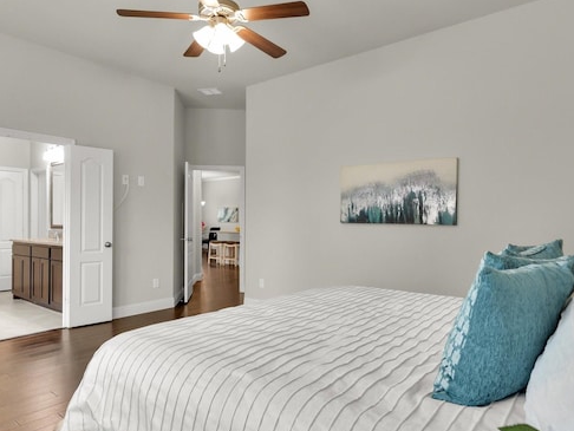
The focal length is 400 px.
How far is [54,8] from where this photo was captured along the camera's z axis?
349 centimetres

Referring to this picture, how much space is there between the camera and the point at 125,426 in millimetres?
1401

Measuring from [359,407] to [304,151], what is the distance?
13.1 ft

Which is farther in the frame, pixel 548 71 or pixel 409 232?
pixel 409 232

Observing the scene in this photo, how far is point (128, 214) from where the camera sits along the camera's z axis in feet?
16.5

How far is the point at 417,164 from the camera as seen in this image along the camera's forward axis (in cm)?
386

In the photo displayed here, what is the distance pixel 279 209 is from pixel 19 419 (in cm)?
329

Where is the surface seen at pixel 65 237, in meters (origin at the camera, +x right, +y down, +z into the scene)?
(-2.37, 0.24, 4.40)

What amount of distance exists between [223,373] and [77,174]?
3909 millimetres

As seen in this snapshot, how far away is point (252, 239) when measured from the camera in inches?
209

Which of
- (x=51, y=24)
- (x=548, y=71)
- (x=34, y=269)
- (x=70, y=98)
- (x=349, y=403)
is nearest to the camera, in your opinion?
(x=349, y=403)

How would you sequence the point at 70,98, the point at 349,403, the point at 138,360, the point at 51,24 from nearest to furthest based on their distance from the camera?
the point at 349,403
the point at 138,360
the point at 51,24
the point at 70,98

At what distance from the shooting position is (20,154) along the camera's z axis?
663 cm

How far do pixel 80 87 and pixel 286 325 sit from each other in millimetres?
4069

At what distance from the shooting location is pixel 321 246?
461 cm

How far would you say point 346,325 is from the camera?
1.80 metres

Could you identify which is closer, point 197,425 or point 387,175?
point 197,425

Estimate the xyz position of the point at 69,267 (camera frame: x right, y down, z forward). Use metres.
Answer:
(-2.32, 0.56, 4.37)

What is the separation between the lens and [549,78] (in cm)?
317

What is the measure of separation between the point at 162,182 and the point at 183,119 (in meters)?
1.33

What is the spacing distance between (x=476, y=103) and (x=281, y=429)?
134 inches

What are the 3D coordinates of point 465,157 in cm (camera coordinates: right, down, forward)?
(162, -52, 358)

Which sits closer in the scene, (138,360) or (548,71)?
(138,360)
